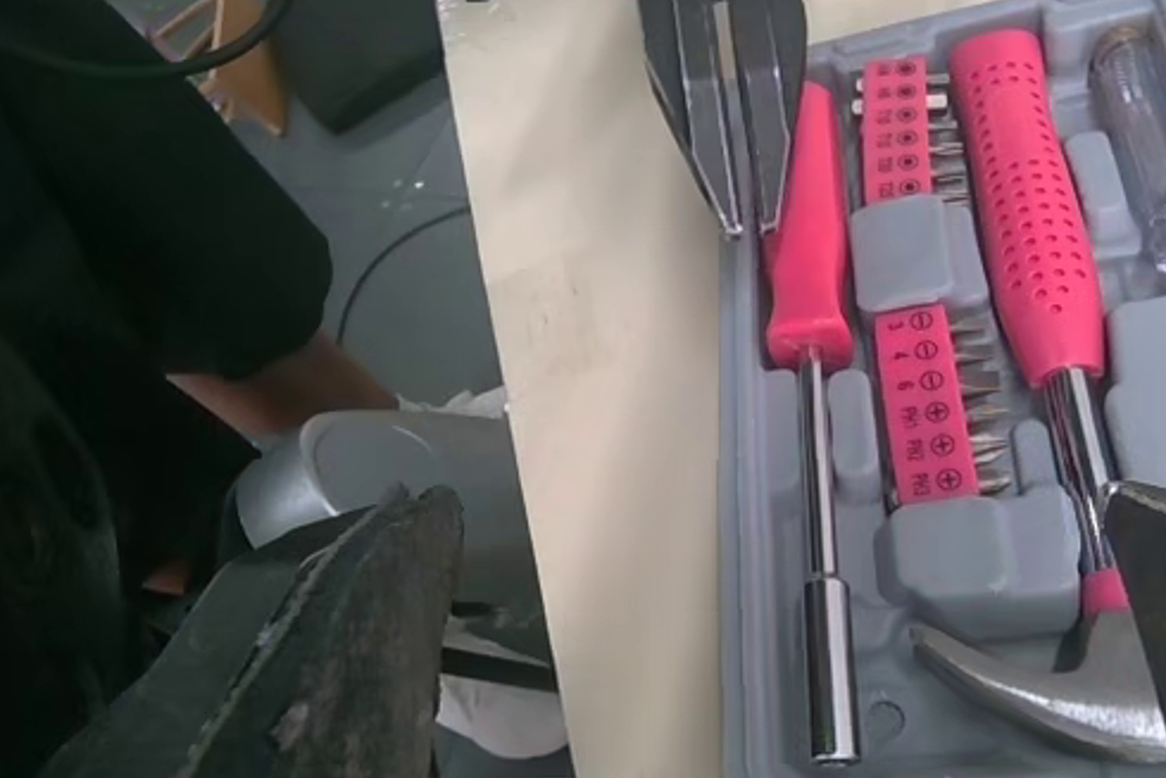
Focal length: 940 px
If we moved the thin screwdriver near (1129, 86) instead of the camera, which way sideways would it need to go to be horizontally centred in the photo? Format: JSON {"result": "left"}
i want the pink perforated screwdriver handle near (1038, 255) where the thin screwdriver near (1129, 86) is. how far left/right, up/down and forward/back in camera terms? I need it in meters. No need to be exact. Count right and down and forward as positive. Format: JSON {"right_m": 0.03, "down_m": -0.04, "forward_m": 0.02}
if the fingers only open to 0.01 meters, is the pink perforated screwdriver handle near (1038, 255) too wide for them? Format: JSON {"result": true}
